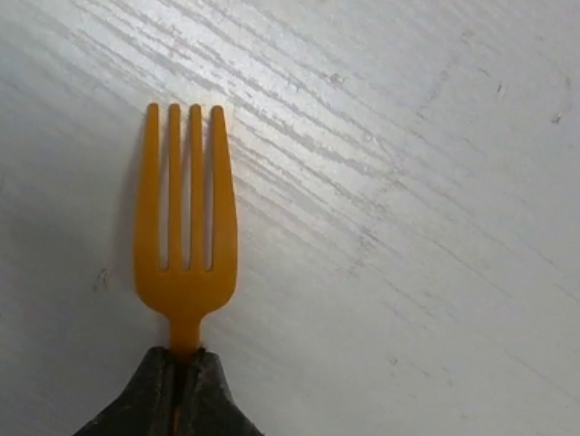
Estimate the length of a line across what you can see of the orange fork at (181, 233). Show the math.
Real size ≈ 2.2 cm
Edges: (136, 233), (236, 233)
Size in the image = 236 - 136 = 100 px
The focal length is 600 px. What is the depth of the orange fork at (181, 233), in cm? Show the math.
Depth = focal length * real size / size in the image = 600 * 2.2 / 100 = 13.2 cm
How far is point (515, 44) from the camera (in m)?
0.14
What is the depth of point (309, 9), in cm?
13.4
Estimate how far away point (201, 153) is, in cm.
13.5
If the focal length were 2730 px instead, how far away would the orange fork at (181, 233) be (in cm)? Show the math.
Depth = focal length * real size / size in the image = 2730 * 2.2 / 100 = 60.1 cm
